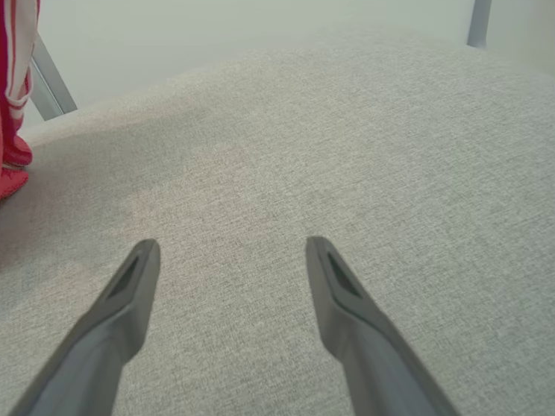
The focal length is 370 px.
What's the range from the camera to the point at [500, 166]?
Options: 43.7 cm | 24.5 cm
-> 24.5 cm
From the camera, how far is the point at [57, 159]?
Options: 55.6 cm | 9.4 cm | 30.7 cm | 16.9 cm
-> 30.7 cm
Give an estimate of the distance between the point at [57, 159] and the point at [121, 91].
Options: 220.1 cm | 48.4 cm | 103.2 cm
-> 48.4 cm
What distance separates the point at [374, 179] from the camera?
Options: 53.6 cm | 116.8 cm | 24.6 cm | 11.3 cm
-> 24.6 cm
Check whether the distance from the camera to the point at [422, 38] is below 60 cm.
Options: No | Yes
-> Yes
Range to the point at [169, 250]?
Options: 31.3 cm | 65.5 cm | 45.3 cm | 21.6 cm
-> 21.6 cm
